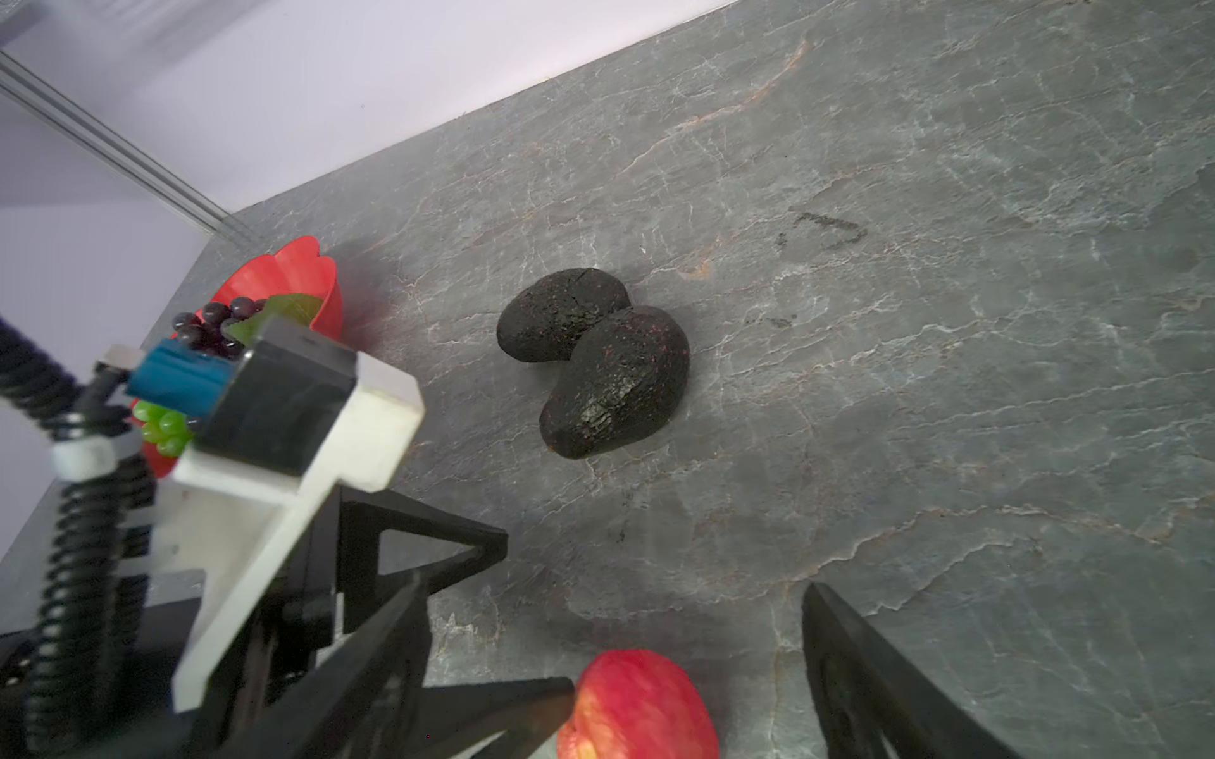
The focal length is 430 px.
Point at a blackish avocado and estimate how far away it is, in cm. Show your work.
Position in the image: (617, 391)
Edges: (584, 456), (661, 309)
Size in pixels = sqrt((661 - 584)**2 + (456 - 309)**2) = 166 px
True size ~ 8.0 cm
Distance = focal length * true size / size in pixels = 430 * 8.0 / 166 = 20.7 cm
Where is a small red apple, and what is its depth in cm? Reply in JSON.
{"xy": [638, 707], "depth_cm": 14.7}
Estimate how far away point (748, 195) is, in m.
0.296
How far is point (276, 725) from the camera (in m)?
0.058
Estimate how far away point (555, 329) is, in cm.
24.9
